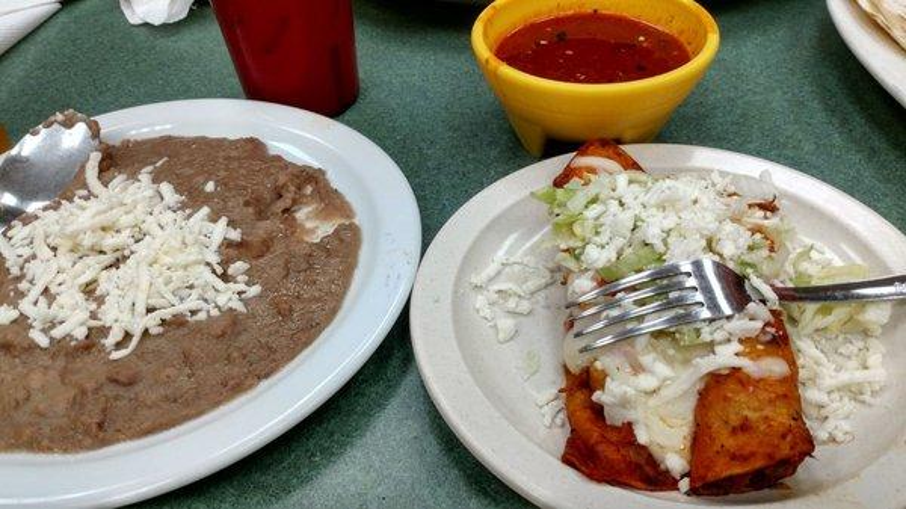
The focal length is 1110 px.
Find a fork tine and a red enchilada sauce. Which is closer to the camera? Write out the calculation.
Fork tine: at (637, 296), depth: about 39.7 cm
Red enchilada sauce: at (592, 49), depth: about 50.9 cm
Comparison: 39.7 < 50.9
Closer to the camera: fork tine
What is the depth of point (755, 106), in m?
0.57
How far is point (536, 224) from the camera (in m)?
0.48
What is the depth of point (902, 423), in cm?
38.1
